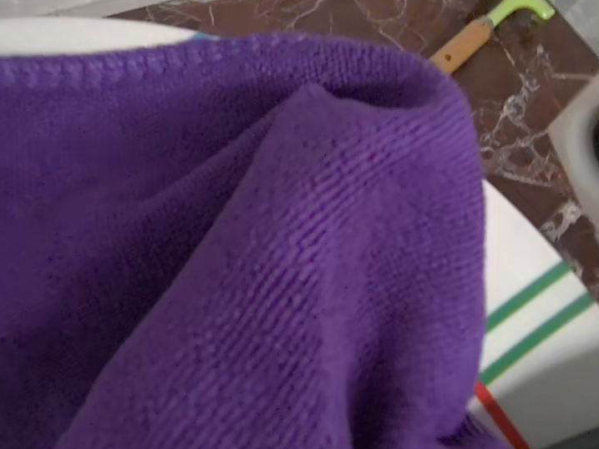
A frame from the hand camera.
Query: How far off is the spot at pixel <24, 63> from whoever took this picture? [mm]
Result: Approx. 113 millimetres.
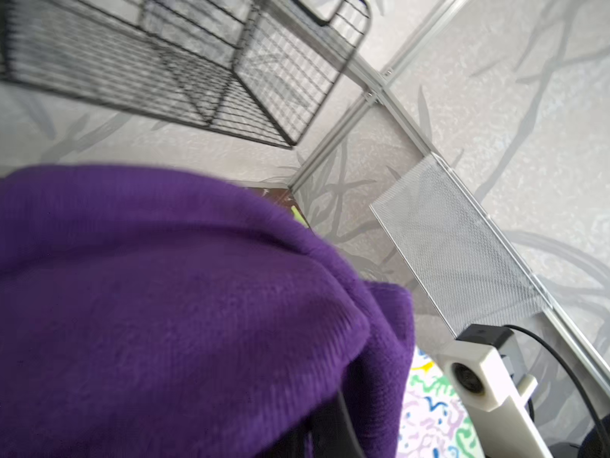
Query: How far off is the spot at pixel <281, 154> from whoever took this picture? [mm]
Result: Approx. 735 millimetres.
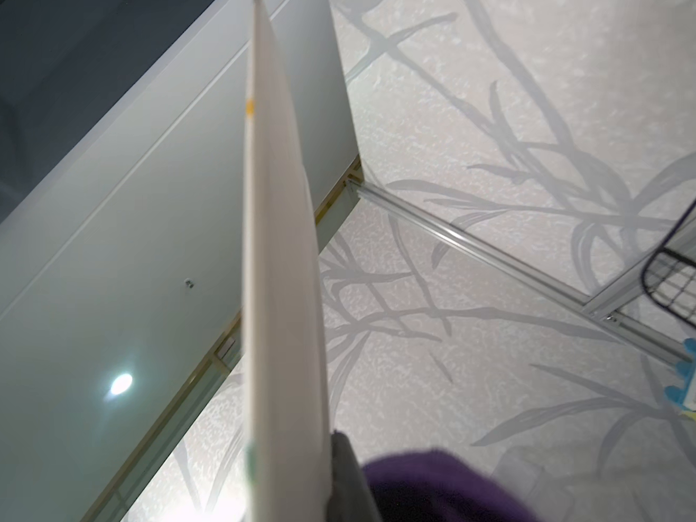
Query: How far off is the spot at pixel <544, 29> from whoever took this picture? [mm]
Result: Approx. 413 millimetres.
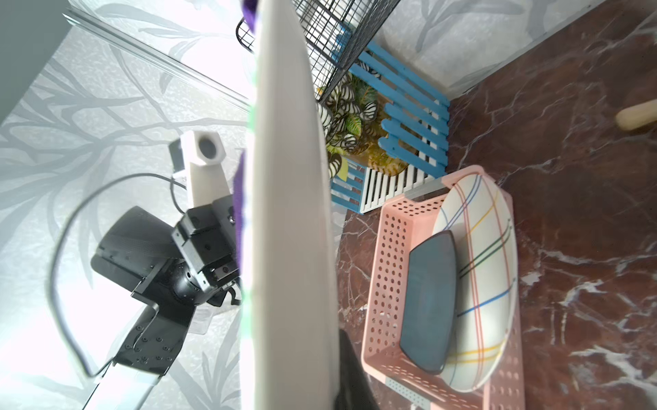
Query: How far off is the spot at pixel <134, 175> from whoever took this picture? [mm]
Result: Approx. 649 millimetres.
